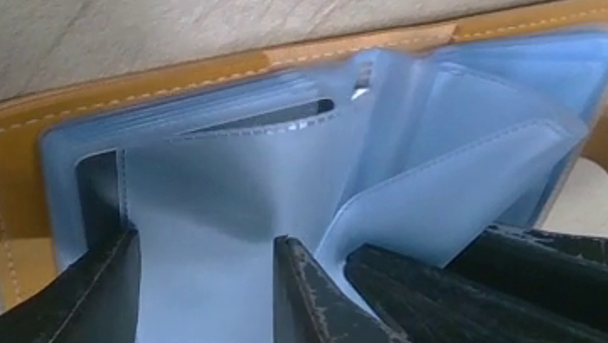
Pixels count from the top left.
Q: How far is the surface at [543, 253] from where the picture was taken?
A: 172 mm.
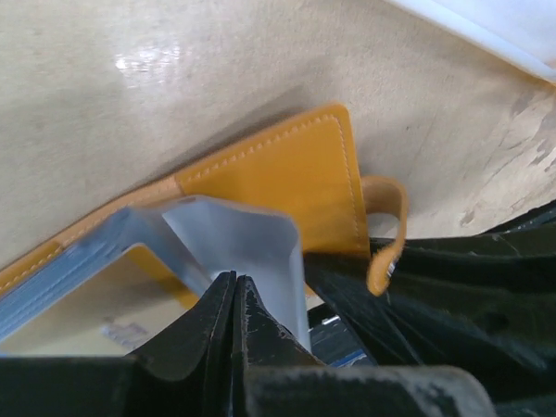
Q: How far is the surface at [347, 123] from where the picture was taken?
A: 136 mm.
